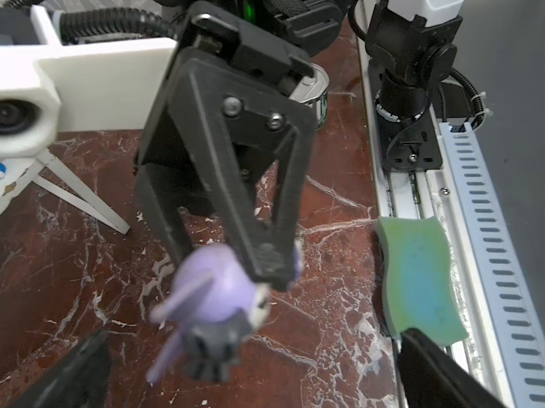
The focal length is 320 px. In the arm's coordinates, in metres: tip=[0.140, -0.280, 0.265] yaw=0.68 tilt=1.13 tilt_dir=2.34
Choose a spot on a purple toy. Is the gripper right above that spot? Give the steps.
Purple toy: at (217, 305)
Spot straight below the gripper: (306, 400)
Gap right in the image ≈ -0.009 m
Gap up in the image ≈ 0.011 m
Image right, in the arm's axes = (cos(yaw), sin(yaw)) = (cos(0.68), sin(0.68)) = (0.778, 0.629)
Image up, in the arm's axes = (-sin(yaw), cos(yaw)) = (-0.629, 0.778)
Move = gap right × image right + gap up × image up = -0.009 × (0.778, 0.629) + 0.011 × (-0.629, 0.778) = (-0.014, 0.003) m
Target = tip + move = (0.140, -0.280) + (-0.014, 0.003) = (0.126, -0.277) m
Distance to move = √((-0.014)² + 0.003²) = 0.014 m
Lined up (within 0.02 m)? 0.014 < 0.02, so yes
